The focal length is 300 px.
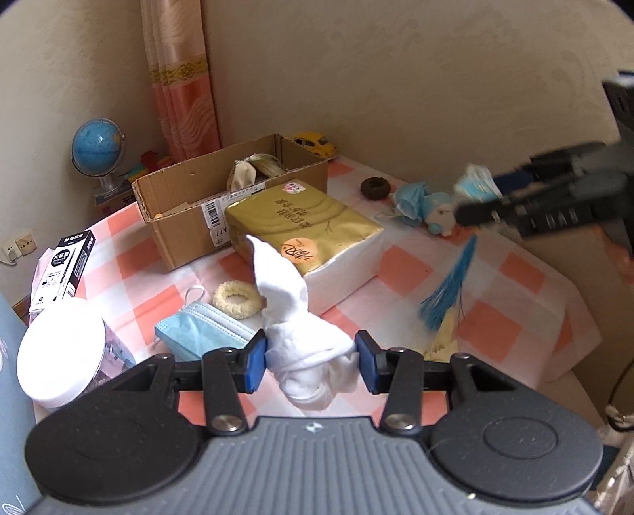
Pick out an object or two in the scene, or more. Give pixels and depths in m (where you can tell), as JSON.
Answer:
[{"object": "black carton", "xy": [67, 266], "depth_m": 0.292}, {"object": "open cardboard box", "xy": [190, 206]}, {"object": "blue plush toy", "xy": [436, 206], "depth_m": 0.321}, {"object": "gold tissue pack", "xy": [305, 233], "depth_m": 0.248}, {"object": "knotted white cloth", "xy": [305, 348], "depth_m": 0.125}, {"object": "blue face mask", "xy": [202, 334], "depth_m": 0.211}]

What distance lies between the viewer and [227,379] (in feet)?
0.262

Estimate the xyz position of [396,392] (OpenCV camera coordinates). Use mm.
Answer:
(23, 35, 74)

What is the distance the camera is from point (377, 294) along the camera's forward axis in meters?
0.276

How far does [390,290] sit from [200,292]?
189 millimetres

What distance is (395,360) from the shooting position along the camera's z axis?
0.103 metres

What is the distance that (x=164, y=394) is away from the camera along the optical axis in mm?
67

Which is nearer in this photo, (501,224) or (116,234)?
(501,224)

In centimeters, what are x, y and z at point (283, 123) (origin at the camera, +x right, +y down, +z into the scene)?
(-6.9, -32.1, 60.4)

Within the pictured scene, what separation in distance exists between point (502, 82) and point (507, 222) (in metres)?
0.236

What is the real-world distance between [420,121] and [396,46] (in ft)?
0.396

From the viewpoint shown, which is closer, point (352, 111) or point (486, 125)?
point (486, 125)

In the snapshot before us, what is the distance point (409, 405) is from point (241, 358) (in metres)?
0.063

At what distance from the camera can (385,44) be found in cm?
33.2

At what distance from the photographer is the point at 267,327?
135mm

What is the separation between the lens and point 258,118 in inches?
26.08

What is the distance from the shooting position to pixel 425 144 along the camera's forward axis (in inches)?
15.04

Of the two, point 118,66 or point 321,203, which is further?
point 118,66
